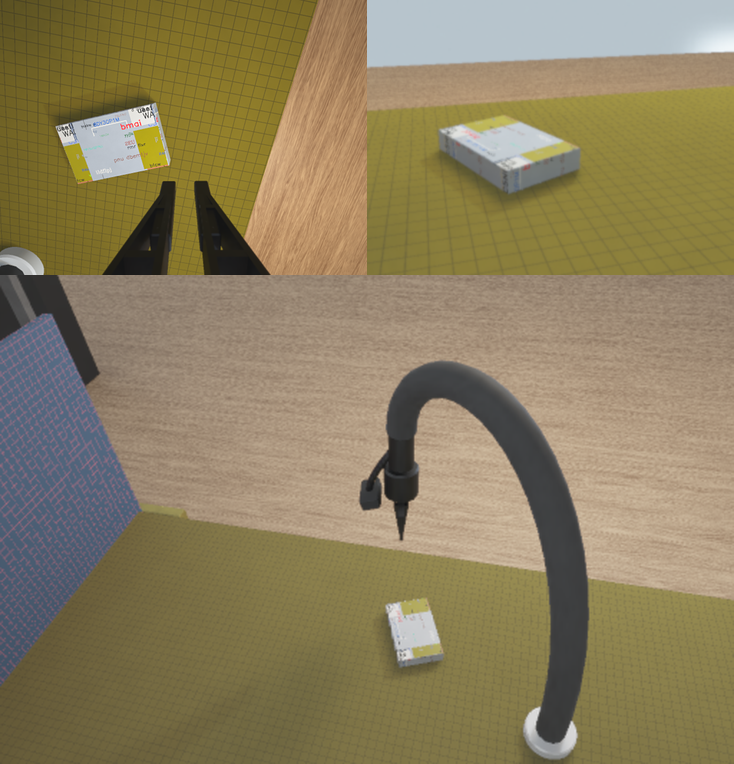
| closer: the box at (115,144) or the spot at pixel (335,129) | The box at (115,144) |
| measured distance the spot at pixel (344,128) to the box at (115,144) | 120.5 centimeters |
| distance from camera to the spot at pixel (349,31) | 91.3 centimeters |
